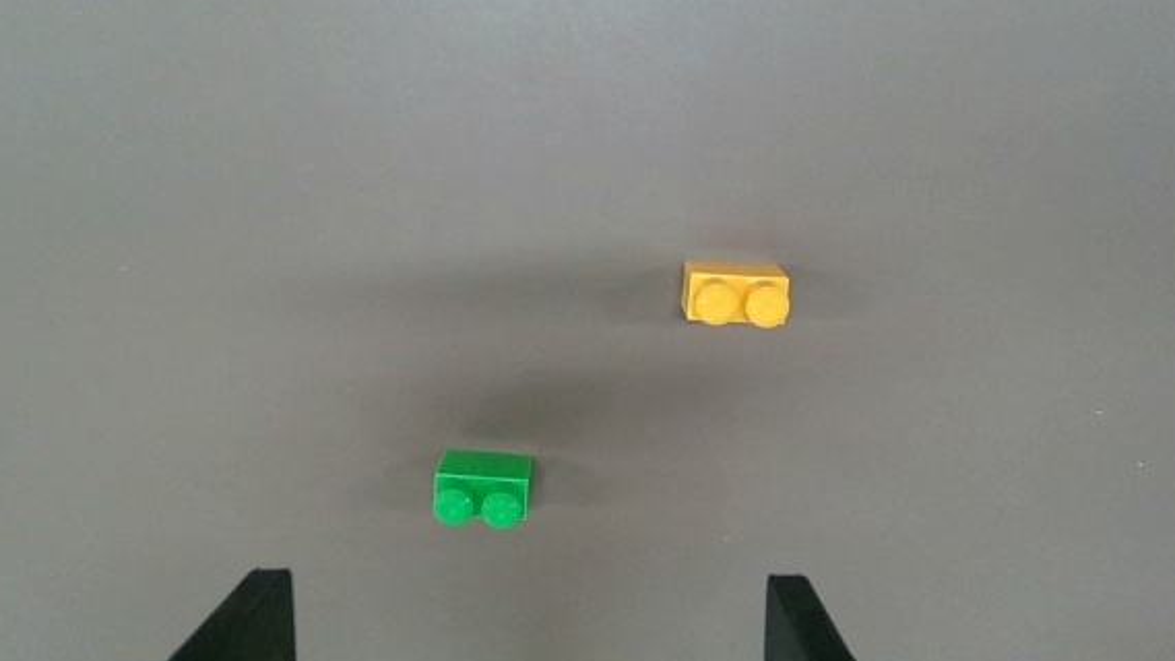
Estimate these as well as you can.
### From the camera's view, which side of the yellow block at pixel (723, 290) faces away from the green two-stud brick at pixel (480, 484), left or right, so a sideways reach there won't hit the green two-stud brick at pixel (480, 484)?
Right

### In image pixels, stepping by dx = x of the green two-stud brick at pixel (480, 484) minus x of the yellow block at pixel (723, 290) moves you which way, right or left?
Left

